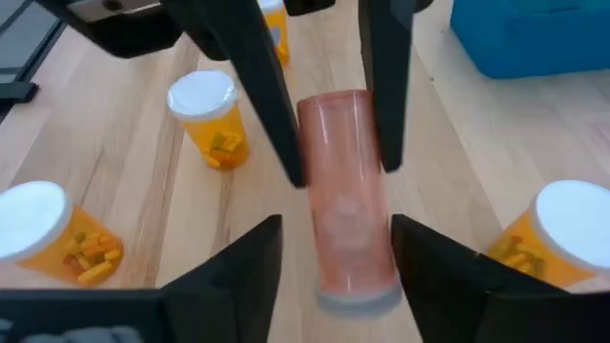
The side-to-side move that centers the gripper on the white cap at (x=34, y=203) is 0.16 metres to the left.
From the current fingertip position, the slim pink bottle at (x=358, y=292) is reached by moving 0.00 metres to the right, 0.01 metres down and 0.03 metres back.
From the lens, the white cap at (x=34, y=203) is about 0.16 metres away.
